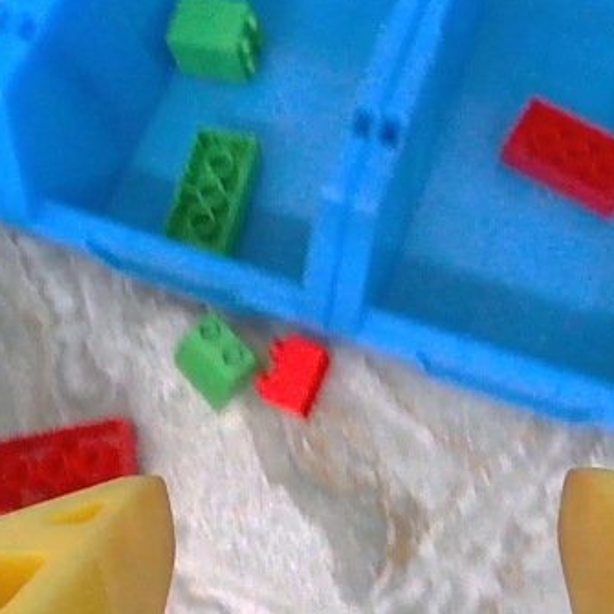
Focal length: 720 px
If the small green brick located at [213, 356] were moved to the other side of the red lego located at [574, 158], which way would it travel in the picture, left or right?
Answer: right
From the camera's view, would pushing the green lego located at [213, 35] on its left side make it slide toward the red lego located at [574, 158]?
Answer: yes
